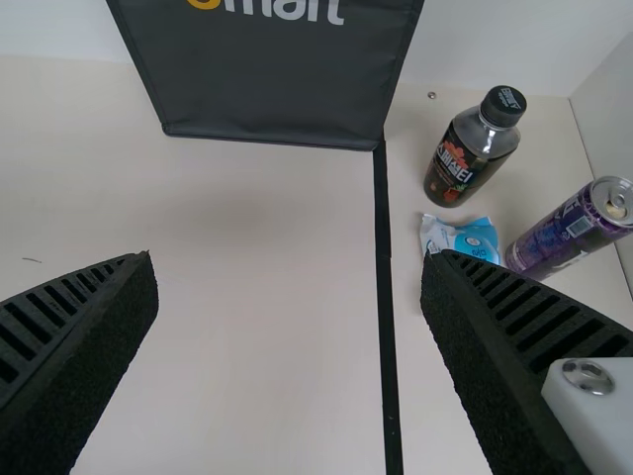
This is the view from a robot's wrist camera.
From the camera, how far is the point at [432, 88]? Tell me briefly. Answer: The point at [432, 88] lies at roughly 60.3 centimetres from the camera.
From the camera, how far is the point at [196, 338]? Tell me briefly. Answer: The point at [196, 338] lies at roughly 41.9 centimetres from the camera.
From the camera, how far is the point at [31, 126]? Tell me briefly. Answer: The point at [31, 126] lies at roughly 52.1 centimetres from the camera.
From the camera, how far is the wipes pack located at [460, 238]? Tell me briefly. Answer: The wipes pack located at [460, 238] lies at roughly 43.0 centimetres from the camera.
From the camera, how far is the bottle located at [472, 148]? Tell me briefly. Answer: The bottle located at [472, 148] lies at roughly 40.9 centimetres from the camera.
